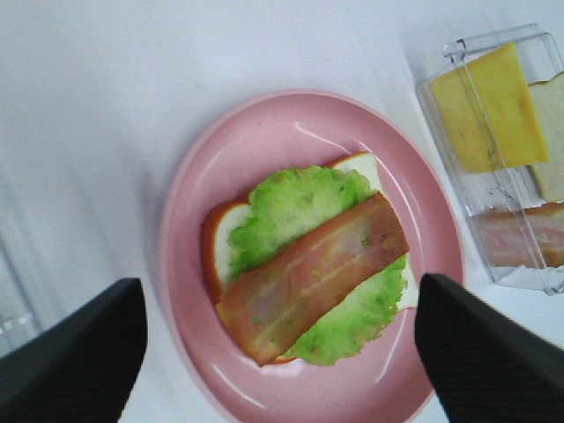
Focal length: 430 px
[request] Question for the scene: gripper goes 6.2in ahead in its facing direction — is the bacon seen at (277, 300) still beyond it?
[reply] No.
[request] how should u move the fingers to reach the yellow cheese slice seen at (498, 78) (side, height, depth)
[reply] 5.9in to the right, 1.5in up and 7.9in forward.
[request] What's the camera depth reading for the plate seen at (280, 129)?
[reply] 11.0in.
